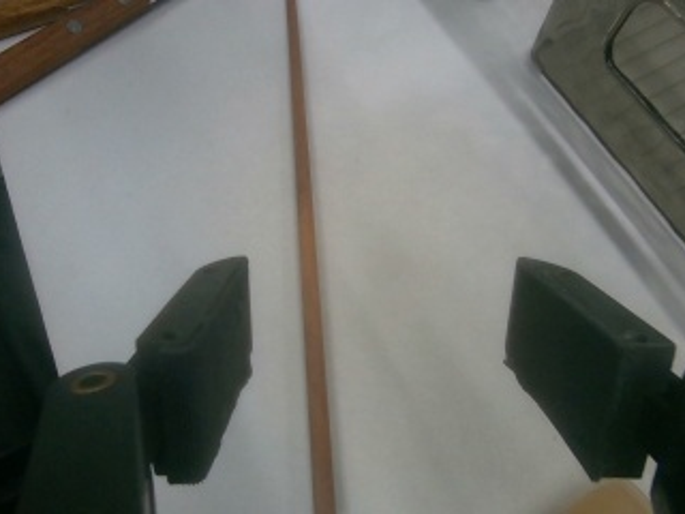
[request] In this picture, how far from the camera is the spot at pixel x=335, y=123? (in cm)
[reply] 20.8 cm.
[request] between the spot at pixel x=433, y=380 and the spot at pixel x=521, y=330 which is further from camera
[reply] The farther one is the spot at pixel x=433, y=380.
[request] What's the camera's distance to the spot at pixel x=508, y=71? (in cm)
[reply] Approximately 21.4 cm.
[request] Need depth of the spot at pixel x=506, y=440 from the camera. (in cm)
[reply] Approximately 16.5 cm.
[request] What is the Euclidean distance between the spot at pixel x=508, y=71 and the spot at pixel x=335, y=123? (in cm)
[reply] Close to 8.4 cm.
